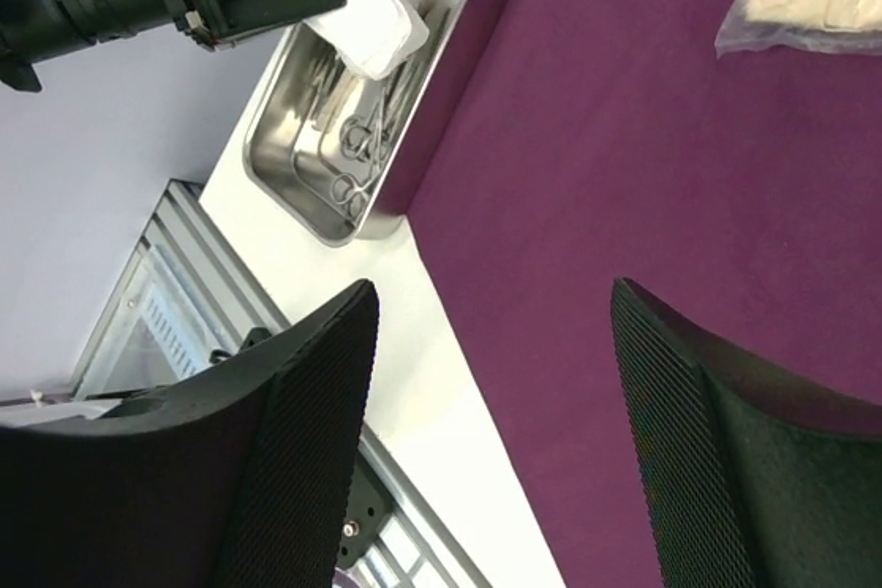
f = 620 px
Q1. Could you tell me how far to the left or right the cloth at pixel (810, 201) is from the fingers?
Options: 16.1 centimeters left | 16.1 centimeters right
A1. 16.1 centimeters right

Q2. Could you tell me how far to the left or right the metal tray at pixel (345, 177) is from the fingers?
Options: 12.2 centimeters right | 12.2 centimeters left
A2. 12.2 centimeters left

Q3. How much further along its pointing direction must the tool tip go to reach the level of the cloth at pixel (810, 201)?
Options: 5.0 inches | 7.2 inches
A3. 5.0 inches

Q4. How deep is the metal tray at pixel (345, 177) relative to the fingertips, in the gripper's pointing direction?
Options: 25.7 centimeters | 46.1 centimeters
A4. 25.7 centimeters

